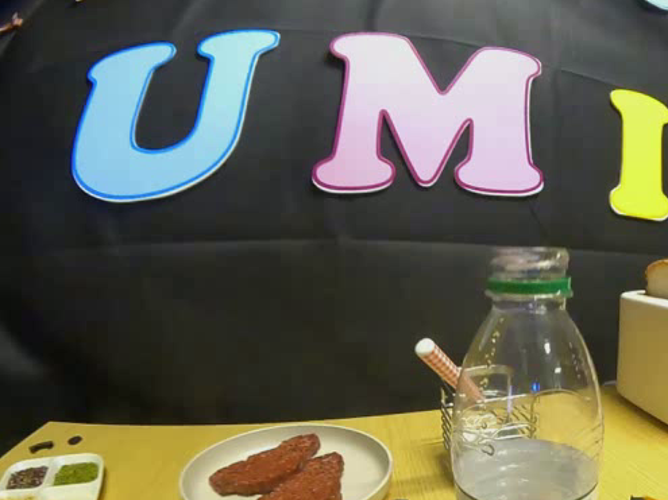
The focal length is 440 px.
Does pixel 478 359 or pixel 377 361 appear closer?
pixel 478 359

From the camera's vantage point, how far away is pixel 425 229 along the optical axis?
24.03 inches

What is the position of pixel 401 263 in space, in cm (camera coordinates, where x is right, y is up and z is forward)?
(9.2, -2.1, 59.9)

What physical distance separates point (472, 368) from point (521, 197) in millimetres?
568

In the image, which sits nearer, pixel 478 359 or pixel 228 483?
pixel 478 359

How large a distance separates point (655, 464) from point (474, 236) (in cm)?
43.1

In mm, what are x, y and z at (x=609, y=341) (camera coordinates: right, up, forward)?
(466, -176, 633)

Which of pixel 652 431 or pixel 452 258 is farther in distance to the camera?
pixel 452 258

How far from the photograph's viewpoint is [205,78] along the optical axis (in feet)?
1.950

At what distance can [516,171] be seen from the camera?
636 mm

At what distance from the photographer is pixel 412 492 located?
1.004ft

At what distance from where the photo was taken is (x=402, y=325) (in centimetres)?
59.1

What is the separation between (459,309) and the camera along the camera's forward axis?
60.1 cm

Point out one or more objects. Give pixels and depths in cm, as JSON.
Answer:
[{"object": "white plate", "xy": [288, 483], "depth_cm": 34.5}, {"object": "bottle", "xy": [525, 457], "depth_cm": 11.8}]

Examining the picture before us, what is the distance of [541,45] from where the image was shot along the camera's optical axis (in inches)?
26.45

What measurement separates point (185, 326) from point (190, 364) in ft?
0.184

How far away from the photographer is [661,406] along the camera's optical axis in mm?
353

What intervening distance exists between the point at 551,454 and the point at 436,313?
48.7 centimetres
